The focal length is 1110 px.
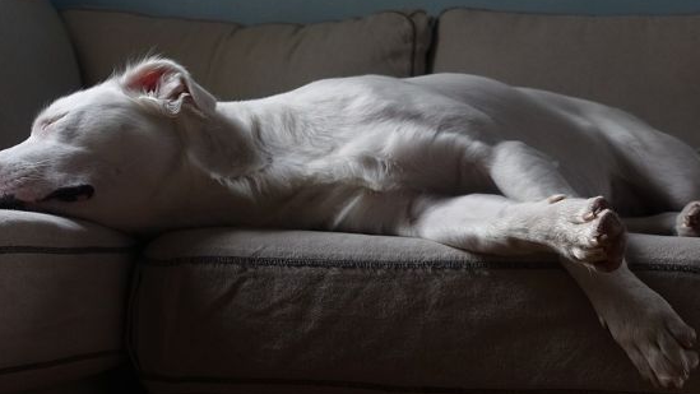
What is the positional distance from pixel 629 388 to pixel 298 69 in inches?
66.2

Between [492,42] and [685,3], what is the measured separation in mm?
615

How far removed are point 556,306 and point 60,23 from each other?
2126mm

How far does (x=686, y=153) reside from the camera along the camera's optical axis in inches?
88.3

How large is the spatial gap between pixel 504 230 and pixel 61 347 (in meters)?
0.63

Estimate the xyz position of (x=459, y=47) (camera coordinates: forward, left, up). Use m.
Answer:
(2.84, -0.28, 0.38)

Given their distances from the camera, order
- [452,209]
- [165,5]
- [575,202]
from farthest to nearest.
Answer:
[165,5]
[452,209]
[575,202]

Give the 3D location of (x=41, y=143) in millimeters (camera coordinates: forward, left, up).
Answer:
(1768, 484, 84)

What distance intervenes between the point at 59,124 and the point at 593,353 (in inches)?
36.5

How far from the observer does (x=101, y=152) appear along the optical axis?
5.75 ft

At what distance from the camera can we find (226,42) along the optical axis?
10.0ft

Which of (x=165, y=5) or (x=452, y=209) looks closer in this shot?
(x=452, y=209)

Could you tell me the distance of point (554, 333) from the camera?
54.3 inches

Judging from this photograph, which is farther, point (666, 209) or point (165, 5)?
point (165, 5)

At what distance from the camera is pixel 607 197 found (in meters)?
2.17

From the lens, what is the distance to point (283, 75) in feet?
9.42

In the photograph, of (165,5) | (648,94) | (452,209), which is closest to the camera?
(452,209)

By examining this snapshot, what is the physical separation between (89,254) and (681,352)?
829mm

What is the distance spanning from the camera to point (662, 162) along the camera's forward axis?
2192mm

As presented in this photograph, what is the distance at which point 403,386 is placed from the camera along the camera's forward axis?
56.7 inches

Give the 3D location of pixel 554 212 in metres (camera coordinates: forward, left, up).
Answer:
(1.38, -0.26, -0.02)

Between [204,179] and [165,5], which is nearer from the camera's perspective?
[204,179]

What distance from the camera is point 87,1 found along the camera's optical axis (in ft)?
11.6
